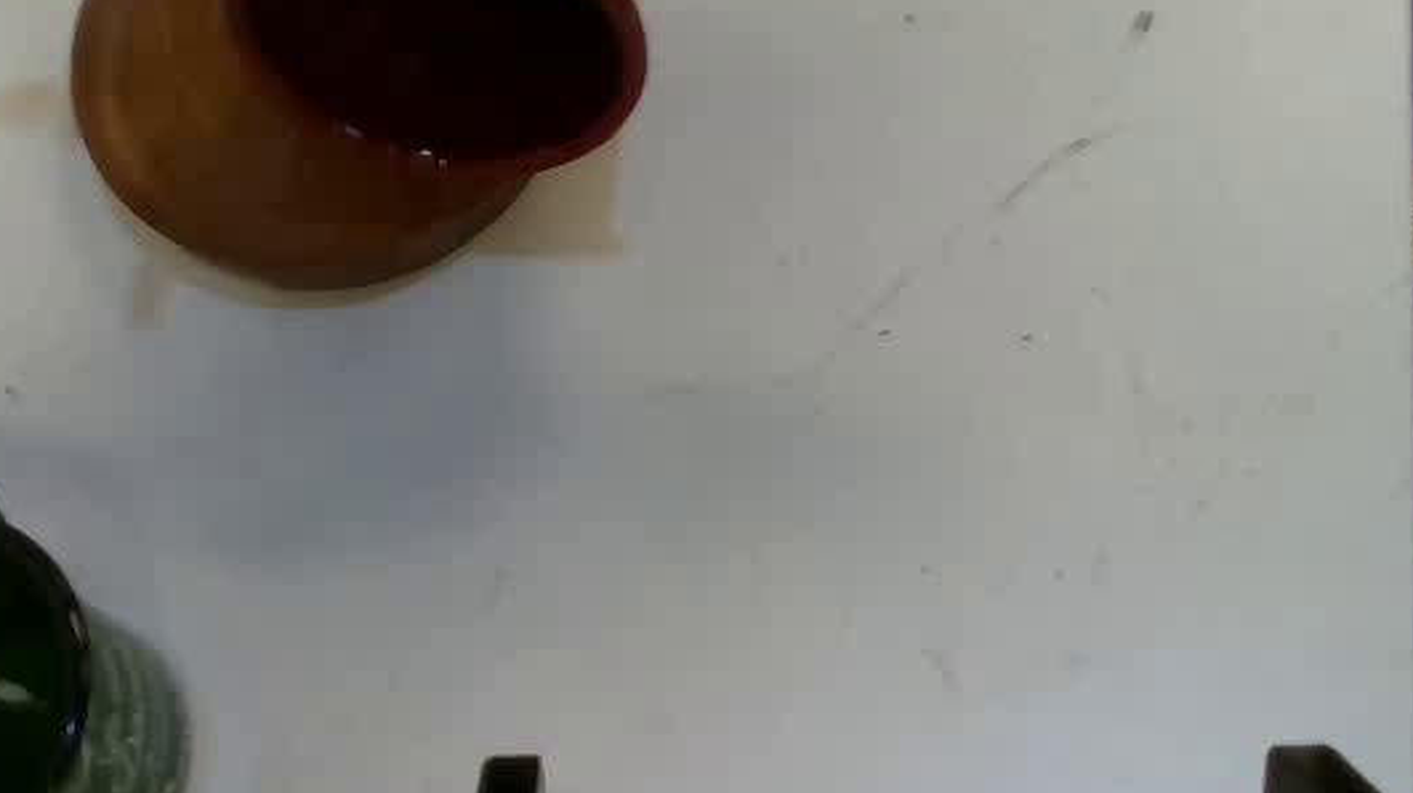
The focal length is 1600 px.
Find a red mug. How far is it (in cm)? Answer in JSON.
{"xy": [451, 27], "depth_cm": 41.8}
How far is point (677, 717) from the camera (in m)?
0.408
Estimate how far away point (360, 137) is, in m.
0.411
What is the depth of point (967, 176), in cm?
44.4
